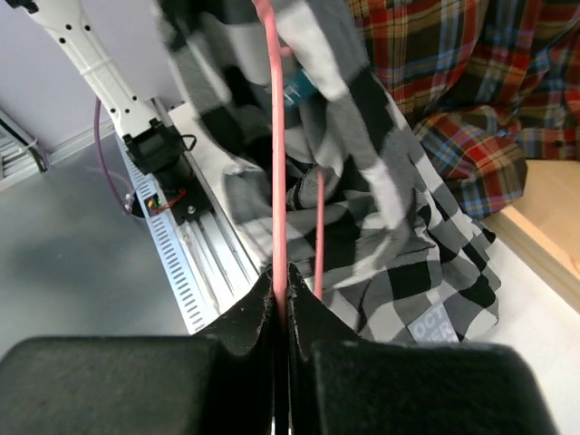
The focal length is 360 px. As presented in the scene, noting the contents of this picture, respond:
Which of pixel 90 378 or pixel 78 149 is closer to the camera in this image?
pixel 90 378

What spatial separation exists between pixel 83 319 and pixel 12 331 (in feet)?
0.425

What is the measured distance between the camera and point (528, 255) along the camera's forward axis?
1.515 feet

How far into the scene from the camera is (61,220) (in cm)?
69.0

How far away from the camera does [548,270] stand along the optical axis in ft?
1.447

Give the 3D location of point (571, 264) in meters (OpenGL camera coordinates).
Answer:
(0.332, -0.051, -0.414)

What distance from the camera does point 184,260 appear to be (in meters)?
0.583

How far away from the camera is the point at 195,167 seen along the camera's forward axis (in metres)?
0.694

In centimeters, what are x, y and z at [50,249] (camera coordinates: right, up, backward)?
(-44.6, -5.4, -65.4)

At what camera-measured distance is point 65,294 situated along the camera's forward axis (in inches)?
23.39

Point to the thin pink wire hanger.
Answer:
(277, 136)

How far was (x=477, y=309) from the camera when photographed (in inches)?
15.09

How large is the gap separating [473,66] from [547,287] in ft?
1.054

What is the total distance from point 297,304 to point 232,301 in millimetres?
445

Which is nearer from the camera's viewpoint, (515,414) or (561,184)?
(515,414)

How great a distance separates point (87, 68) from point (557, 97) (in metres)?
0.697

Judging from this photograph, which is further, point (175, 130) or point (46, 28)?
point (175, 130)

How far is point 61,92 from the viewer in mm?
742
